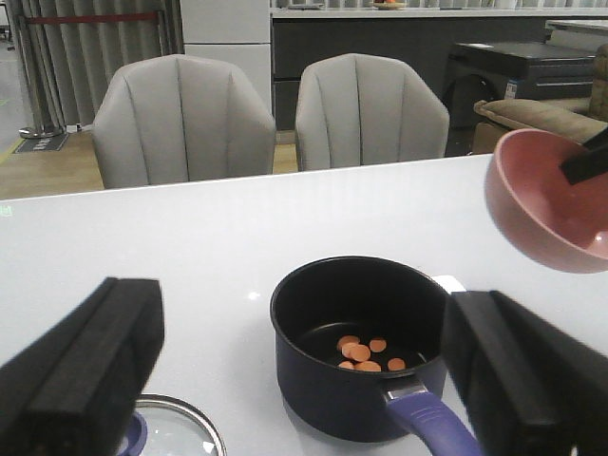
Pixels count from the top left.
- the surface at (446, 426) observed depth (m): 0.301
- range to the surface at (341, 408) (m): 0.374
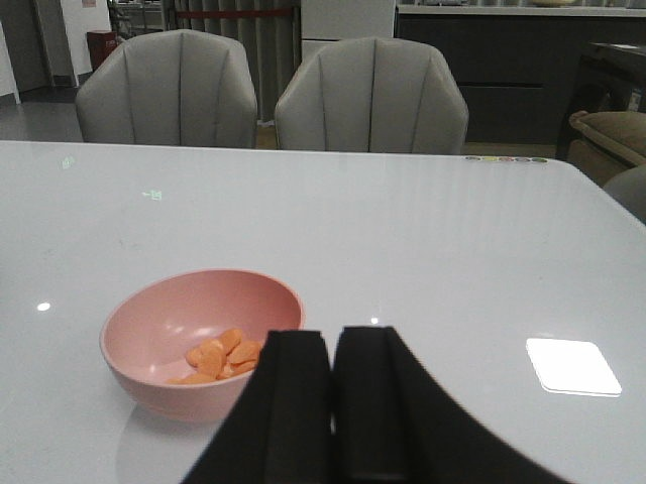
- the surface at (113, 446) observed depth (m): 0.317
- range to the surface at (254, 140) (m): 1.306
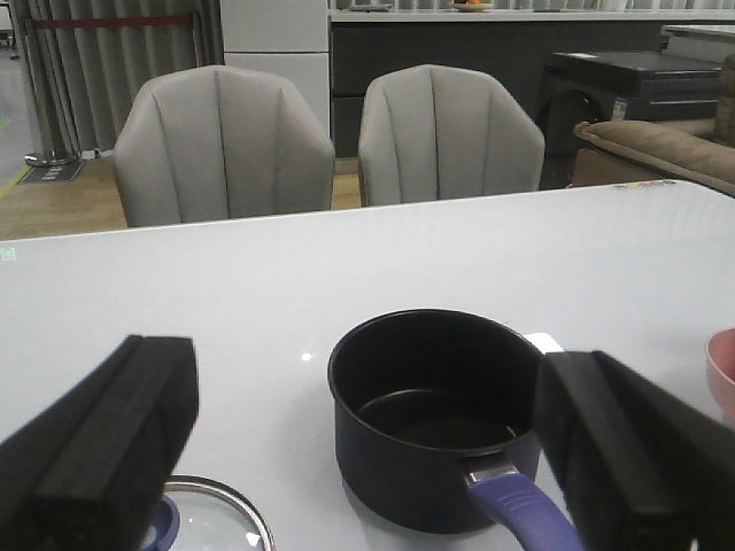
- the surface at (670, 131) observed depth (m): 1.687
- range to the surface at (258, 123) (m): 1.333
